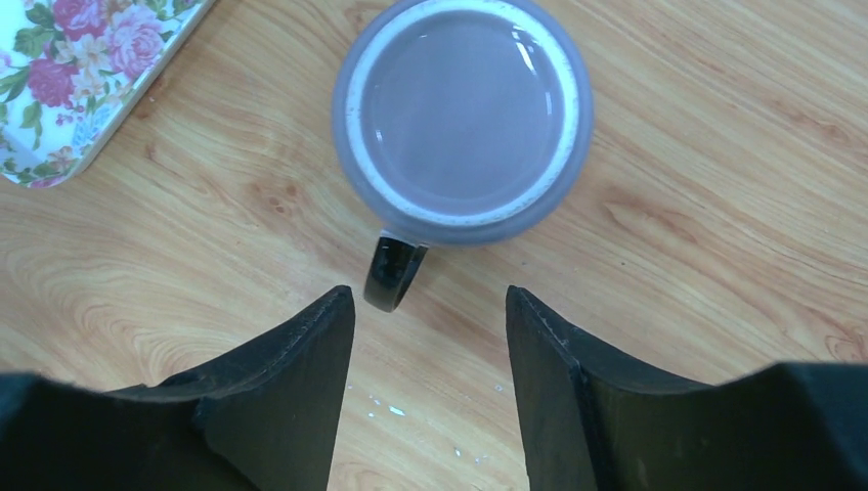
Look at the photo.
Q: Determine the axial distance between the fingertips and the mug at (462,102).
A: Looks like 36 millimeters.
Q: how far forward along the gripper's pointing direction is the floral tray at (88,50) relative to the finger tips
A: About 137 millimeters, forward only.
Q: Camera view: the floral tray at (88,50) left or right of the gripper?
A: It's left for the floral tray at (88,50).
